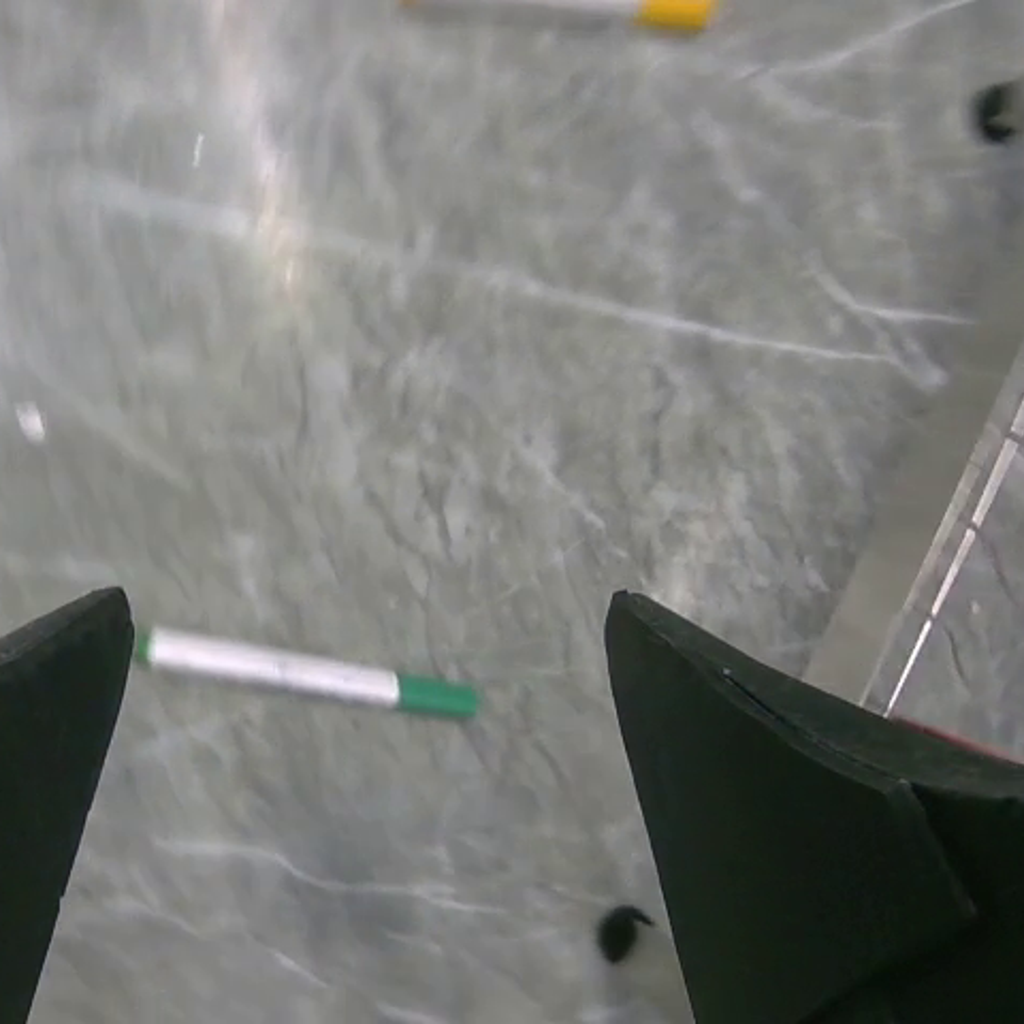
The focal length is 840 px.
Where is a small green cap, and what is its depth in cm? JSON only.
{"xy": [427, 694], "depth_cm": 30.5}
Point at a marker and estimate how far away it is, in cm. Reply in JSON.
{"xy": [161, 649], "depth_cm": 28.5}
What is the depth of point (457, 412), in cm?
30.9
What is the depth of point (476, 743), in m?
0.31
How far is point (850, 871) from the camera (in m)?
0.07
